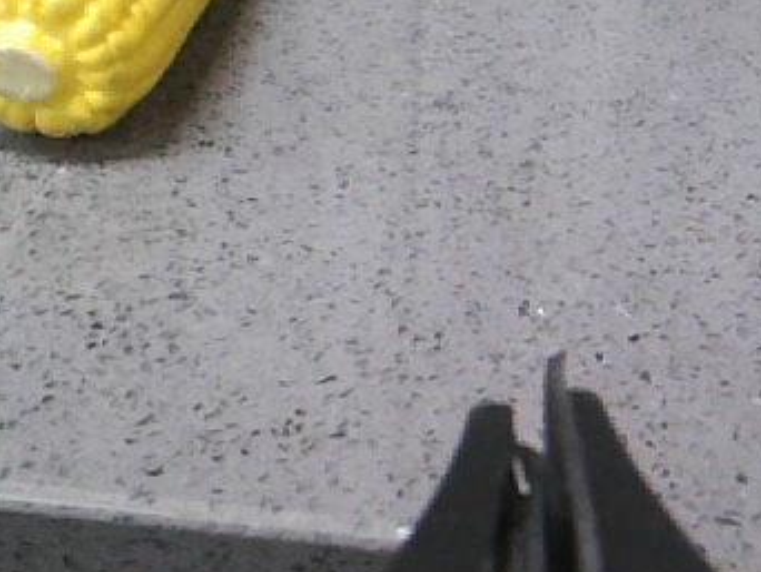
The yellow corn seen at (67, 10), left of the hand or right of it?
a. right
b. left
b
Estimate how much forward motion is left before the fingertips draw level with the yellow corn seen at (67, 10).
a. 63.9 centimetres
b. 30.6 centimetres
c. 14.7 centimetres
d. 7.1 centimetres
c
